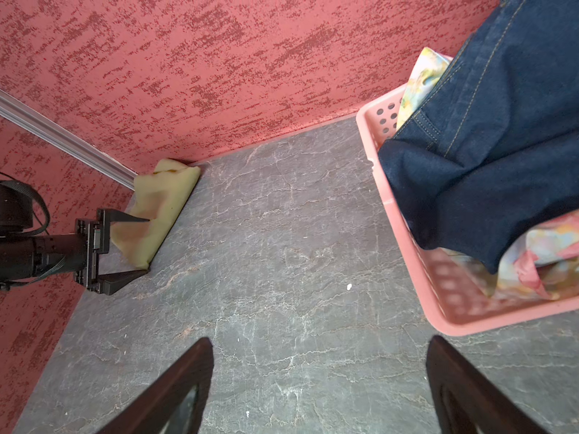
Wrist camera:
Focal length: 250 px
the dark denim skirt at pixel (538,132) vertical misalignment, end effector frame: Up by 5.0 centimetres.
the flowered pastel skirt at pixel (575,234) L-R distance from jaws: Right by 18.3 centimetres.
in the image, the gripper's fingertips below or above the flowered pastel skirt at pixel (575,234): Below.
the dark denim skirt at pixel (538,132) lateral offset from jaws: Right by 20.7 centimetres.
